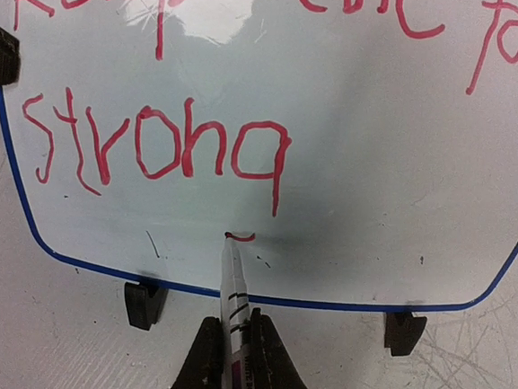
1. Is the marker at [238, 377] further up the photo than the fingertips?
no
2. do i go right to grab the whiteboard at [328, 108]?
yes
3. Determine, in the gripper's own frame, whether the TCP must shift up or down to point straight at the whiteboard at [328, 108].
up
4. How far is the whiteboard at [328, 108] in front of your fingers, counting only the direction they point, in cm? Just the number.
4.4
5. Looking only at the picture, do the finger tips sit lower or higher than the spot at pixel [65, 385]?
higher
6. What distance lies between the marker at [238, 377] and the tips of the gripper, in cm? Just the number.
2.4
